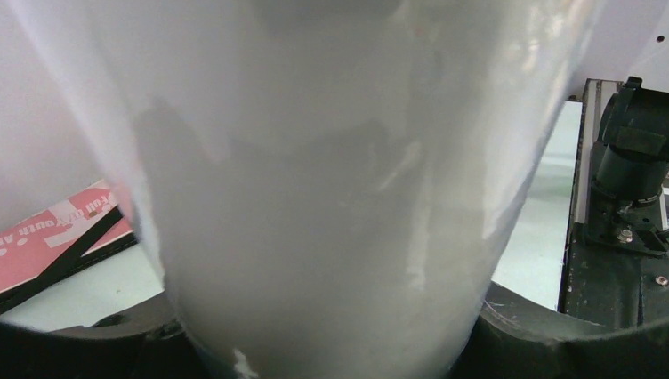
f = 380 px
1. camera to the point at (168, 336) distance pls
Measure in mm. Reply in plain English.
Measured from the camera, the point at (168, 336) is 62 mm away.
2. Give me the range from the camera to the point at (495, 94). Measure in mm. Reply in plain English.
Seen from the camera, the point at (495, 94) lies at a depth of 46 mm.
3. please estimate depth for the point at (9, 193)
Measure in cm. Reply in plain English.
The z-distance from the camera to the point at (9, 193) is 57.9 cm.
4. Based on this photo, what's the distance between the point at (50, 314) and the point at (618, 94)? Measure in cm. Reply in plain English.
As the crow flies, the point at (50, 314) to the point at (618, 94) is 65.3 cm.
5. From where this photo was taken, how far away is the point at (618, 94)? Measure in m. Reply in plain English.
In this image, the depth of the point at (618, 94) is roughly 0.357 m.
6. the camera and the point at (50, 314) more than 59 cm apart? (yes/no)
No
